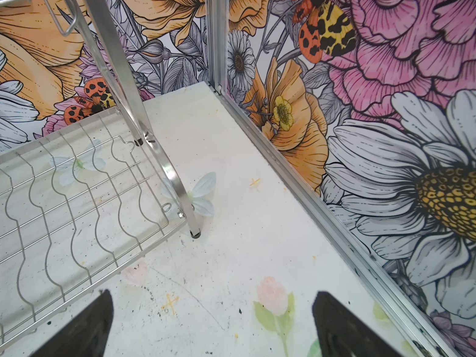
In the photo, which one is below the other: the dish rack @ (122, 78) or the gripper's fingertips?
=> the gripper's fingertips
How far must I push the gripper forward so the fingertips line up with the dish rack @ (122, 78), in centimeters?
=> 13 centimeters
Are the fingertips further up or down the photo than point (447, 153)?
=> down
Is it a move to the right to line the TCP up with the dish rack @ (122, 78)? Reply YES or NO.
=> NO
